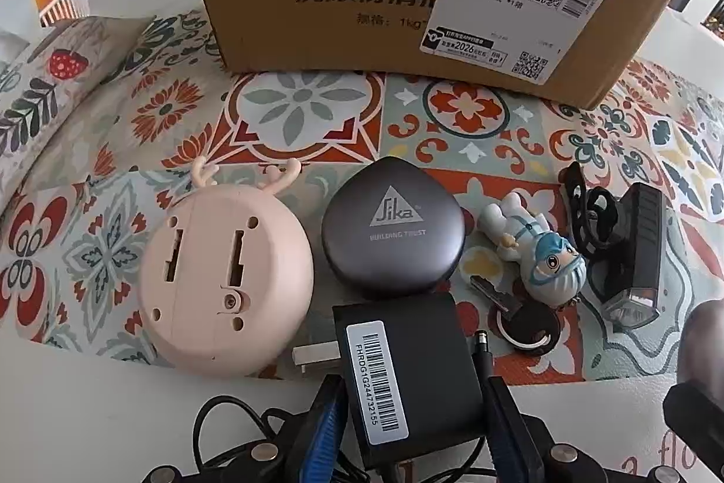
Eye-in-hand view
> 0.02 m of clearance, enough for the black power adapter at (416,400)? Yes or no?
no
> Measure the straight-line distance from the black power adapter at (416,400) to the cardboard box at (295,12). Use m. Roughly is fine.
0.19 m
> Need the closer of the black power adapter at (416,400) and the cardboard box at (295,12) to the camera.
the black power adapter
